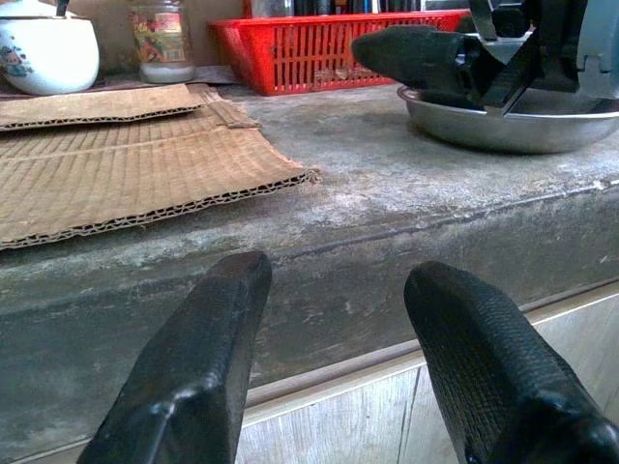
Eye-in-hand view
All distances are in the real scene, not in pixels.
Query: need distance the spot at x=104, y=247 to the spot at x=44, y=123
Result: ~8.0 in
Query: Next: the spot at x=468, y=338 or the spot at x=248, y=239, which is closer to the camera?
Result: The spot at x=468, y=338, by the look of it.
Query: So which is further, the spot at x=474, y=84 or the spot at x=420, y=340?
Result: The spot at x=474, y=84, by depth.
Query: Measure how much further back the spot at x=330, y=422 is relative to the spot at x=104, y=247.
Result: Looks like 2.3 in.
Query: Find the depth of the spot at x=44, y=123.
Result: Somewhere near 11.8 in.
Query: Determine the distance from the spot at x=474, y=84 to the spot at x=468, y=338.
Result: It comes to 8.3 in.
